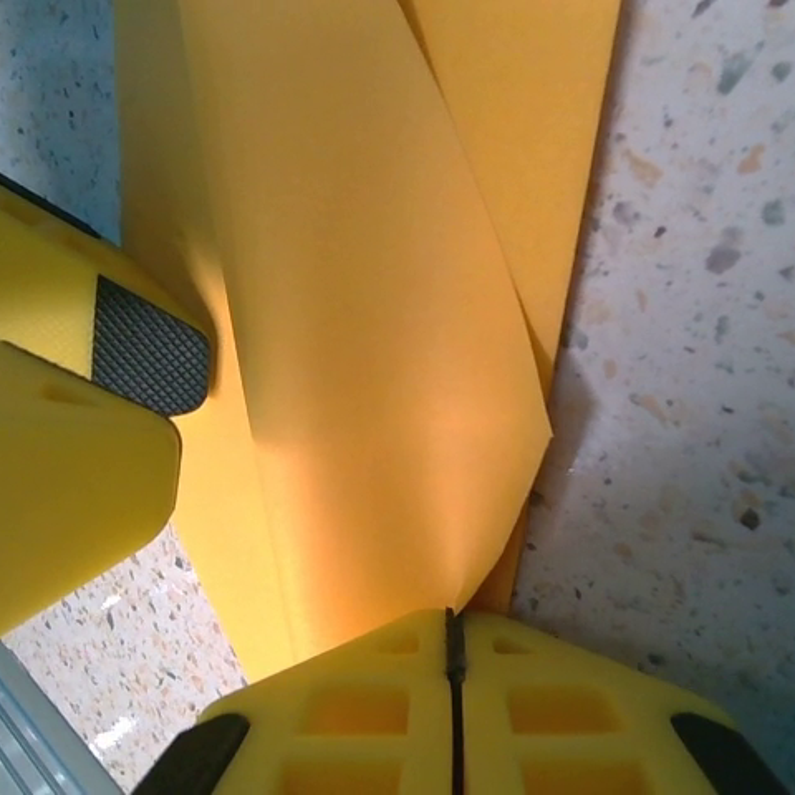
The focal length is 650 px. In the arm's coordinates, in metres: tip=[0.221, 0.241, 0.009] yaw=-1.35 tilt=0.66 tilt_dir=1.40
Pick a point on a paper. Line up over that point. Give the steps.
Paper: at (365, 333)
Where the gripper would land: (469, 634)
Offset right in the picture ≈ -0.012 m
Offset up in the picture ≈ 0.045 m
Picture right, in the arm's axes = (cos(yaw), sin(yaw)) = (cos(-1.35), sin(-1.35)) = (0.219, -0.976)
Picture up, in the arm's axes = (-sin(yaw), cos(yaw)) = (0.976, 0.219)
Move = offset right × picture right + offset up × picture up = -0.012 × (0.219, -0.976) + 0.045 × (0.976, 0.219) = (0.041, 0.022) m
Goal = tip + move = (0.221, 0.241) + (0.041, 0.022) = (0.262, 0.263) m
Distance to move = √(0.041² + 0.022²) = 0.047 m
Lined up before moving (within 0.02 m)? 0.047 ≥ 0.02, so no
